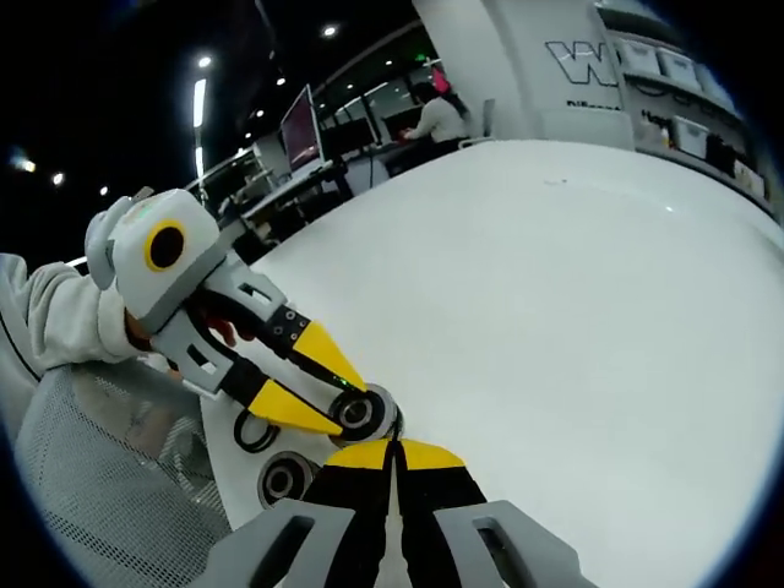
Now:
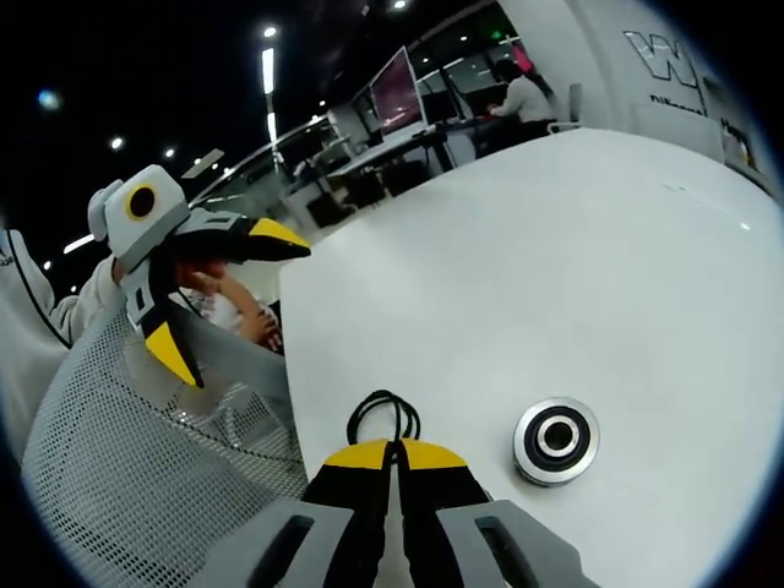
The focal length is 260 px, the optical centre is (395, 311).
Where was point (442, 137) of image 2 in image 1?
[343, 170]
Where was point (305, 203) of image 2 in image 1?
[231, 242]
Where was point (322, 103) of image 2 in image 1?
[248, 135]
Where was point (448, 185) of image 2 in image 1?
[339, 217]
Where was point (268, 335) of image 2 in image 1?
hidden
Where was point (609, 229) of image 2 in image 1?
[464, 235]
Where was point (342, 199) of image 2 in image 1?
[265, 234]
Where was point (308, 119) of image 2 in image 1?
[234, 152]
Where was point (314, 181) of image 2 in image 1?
[237, 218]
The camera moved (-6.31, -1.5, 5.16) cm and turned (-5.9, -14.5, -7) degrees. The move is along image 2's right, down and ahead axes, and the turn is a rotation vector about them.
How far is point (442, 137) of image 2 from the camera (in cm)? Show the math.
Match in image 1: (343, 170)
Lens distortion: too large to triangulate
Depth ≈ 58.7 cm
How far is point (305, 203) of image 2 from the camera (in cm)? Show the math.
Match in image 1: (231, 242)
Lens distortion: too large to triangulate
Depth ≈ 326.5 cm
